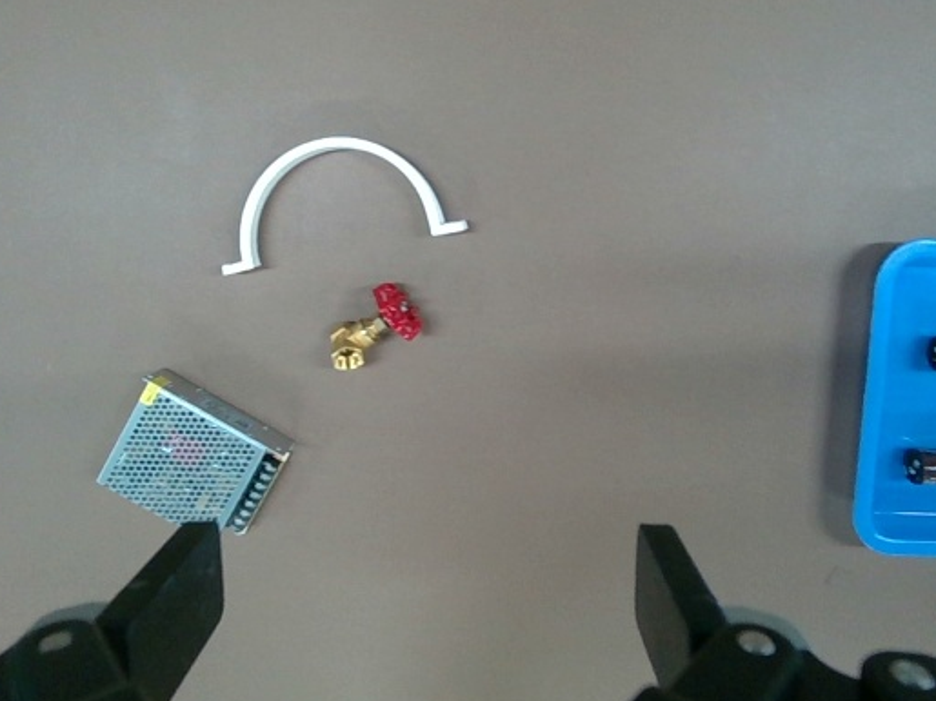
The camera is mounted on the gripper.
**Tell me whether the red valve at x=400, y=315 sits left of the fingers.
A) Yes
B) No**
A) Yes

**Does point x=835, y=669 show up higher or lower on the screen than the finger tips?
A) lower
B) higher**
A) lower

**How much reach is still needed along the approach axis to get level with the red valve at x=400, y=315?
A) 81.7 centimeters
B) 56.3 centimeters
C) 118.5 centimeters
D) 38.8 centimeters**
D) 38.8 centimeters

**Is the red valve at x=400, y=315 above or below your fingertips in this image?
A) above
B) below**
A) above

